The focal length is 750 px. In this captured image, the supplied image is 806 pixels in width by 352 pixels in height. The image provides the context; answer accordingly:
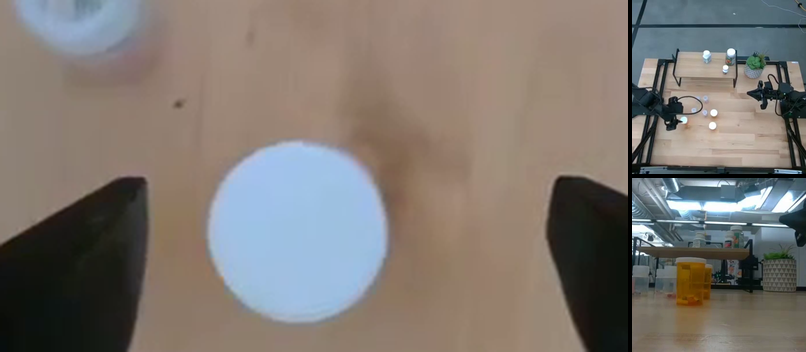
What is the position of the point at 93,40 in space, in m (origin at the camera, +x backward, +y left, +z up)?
(-0.193, 0.059, 0.036)

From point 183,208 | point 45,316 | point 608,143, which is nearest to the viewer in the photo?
point 45,316

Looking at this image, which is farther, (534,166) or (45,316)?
(534,166)

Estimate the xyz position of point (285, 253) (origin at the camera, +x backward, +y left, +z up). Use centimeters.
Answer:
(-18.8, 0.7, -1.9)

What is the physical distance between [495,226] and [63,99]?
6.14 inches

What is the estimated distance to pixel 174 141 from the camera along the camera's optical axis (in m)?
0.252

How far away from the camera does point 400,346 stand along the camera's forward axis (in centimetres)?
26.2

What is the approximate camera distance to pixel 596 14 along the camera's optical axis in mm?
286

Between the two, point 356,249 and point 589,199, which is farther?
point 356,249

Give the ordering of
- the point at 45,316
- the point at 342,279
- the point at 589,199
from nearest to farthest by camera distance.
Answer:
the point at 45,316
the point at 589,199
the point at 342,279

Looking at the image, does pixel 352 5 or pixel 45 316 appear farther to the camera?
pixel 352 5

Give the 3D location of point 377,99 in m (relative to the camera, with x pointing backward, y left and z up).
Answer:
(-0.267, -0.022, 0.028)

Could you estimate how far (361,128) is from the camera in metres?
0.265

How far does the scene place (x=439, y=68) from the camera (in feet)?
0.892

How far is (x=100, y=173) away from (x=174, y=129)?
0.028 meters

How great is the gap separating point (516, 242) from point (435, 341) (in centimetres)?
4.5

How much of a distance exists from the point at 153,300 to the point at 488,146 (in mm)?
128

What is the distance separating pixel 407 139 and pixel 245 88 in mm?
60

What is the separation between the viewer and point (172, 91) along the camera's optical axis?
0.253 metres

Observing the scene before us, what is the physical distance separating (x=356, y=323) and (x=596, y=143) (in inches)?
4.37

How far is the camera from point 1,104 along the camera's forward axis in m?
0.242

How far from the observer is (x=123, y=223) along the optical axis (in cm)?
9.4

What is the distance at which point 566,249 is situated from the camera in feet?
0.316
